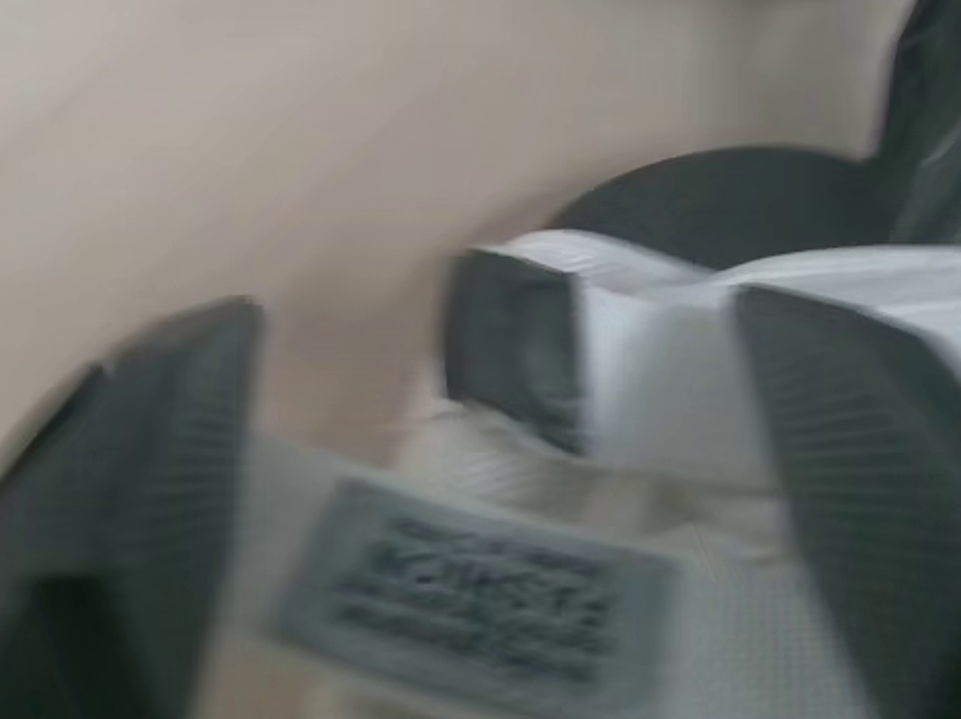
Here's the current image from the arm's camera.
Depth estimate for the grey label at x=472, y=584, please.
The camera is separated from the grey label at x=472, y=584 by 8.2 cm.
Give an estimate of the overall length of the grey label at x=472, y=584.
Based on the photo, the length of the grey label at x=472, y=584 is estimated at 3.9 cm.
